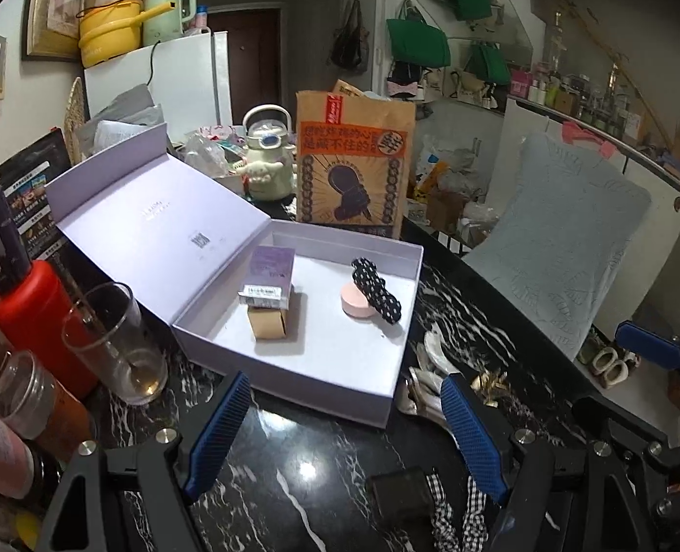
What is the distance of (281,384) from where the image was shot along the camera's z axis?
25.3 centimetres

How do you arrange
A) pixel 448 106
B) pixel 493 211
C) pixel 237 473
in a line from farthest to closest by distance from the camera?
pixel 448 106 → pixel 493 211 → pixel 237 473

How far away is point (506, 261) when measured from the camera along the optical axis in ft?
2.620

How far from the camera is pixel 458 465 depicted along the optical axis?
8.45 inches

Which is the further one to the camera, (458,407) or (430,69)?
(430,69)

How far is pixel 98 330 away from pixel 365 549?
1.052 feet

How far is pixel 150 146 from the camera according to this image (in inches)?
14.16

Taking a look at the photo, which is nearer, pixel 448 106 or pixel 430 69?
pixel 430 69

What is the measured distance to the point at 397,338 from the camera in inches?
12.87

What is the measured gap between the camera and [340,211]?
1.358 feet

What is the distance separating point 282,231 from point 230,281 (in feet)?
0.381

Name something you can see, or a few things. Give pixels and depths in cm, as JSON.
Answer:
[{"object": "table", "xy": [294, 501], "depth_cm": 19.2}]

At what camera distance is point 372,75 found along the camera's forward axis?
65.71 inches

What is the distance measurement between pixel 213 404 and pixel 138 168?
0.427 metres

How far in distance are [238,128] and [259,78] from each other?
122.48 inches

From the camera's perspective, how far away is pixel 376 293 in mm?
326

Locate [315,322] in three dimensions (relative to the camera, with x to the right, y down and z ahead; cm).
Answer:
(-2.8, 5.4, 34.6)

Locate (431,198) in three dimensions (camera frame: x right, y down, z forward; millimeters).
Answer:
(614, -530, 1912)
